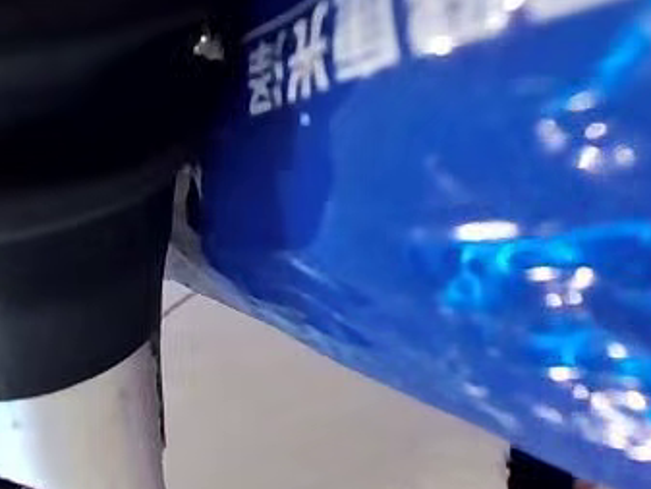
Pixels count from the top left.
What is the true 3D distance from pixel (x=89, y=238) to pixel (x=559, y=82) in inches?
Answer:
About 1.8 inches
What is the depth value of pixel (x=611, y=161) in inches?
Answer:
About 1.6 inches
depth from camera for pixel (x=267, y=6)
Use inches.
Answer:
About 2.2 inches
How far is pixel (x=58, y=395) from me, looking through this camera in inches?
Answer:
About 2.7 inches
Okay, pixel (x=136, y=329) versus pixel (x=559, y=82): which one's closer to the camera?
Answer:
Pixel (x=559, y=82)
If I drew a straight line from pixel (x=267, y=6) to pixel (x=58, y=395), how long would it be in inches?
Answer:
About 2.0 inches
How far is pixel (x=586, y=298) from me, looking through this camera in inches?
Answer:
About 1.8 inches
